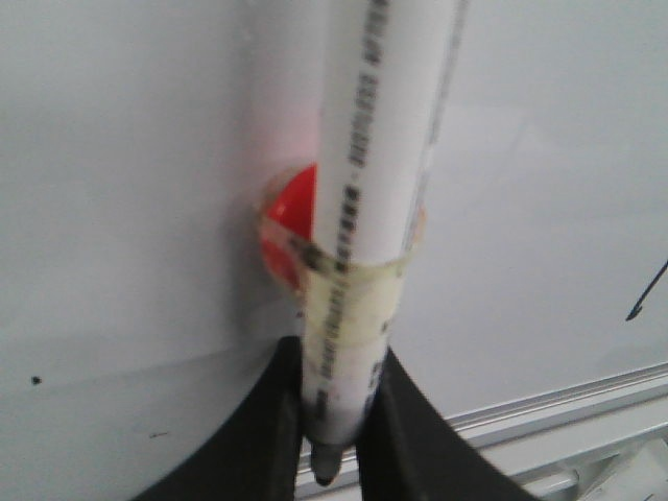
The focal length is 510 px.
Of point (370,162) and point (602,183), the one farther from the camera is point (602,183).
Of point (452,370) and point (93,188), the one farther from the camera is point (452,370).
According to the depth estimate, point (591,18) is 9.1 cm from the camera.
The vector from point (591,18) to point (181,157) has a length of 7.5 cm.
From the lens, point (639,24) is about 9.5 cm away.
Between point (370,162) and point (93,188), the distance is 4.6 cm.
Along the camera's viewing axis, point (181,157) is 8.4 cm out.
